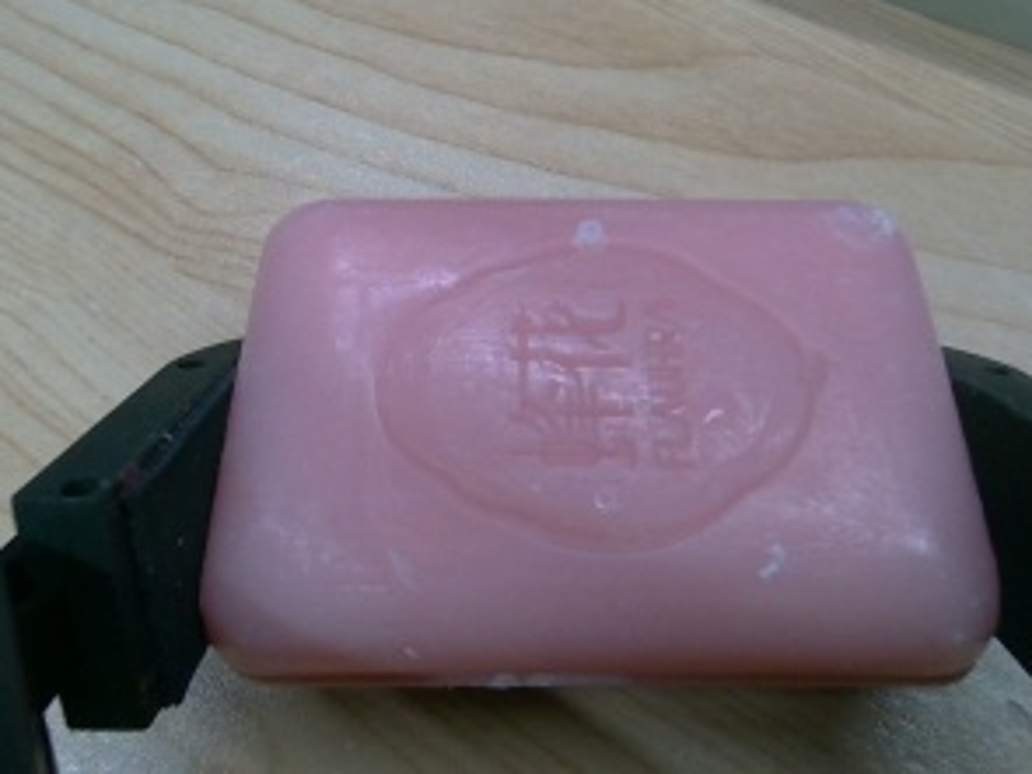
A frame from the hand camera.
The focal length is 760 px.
[request] What size is the pink soap bar along its longest edge? In millimetres, please.
[reply] roughly 70 mm
[request] Planning a pinch grasp on the pink soap bar: how wide is it? In millimetres, please.
[reply] roughly 45 mm
[request] distance from camera to the pink soap bar? In millimetres, please.
[reply] roughly 67 mm
